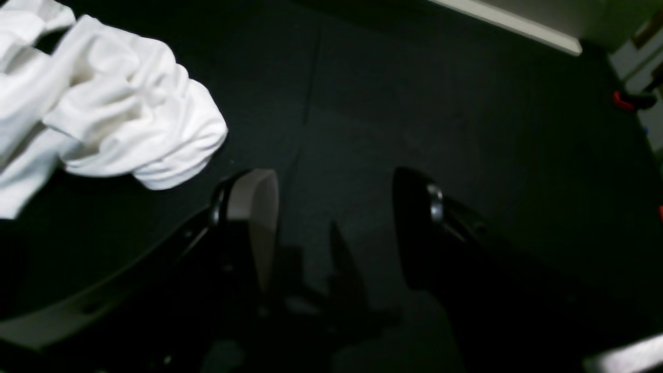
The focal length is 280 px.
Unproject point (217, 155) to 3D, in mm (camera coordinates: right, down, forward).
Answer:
(-110, -30, 272)

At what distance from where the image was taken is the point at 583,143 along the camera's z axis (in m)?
0.45

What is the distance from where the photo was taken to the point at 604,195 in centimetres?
40.6

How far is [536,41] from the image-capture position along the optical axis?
54.9cm

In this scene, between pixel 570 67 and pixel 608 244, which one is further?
pixel 570 67

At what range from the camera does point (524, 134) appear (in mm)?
413

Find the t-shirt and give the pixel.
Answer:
(104, 104)

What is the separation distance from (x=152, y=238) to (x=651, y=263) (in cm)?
59.2

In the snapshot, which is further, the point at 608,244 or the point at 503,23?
the point at 503,23

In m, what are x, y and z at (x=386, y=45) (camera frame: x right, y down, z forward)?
(0.076, -0.200, 0.402)

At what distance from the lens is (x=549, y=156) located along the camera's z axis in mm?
408

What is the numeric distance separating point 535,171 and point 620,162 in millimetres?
201

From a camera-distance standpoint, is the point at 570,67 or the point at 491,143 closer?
the point at 491,143

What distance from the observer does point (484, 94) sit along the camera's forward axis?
424 mm

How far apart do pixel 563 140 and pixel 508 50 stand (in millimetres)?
189

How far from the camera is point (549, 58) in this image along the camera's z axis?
53.5cm

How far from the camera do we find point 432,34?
1.478 feet

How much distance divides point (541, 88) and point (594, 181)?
0.17m
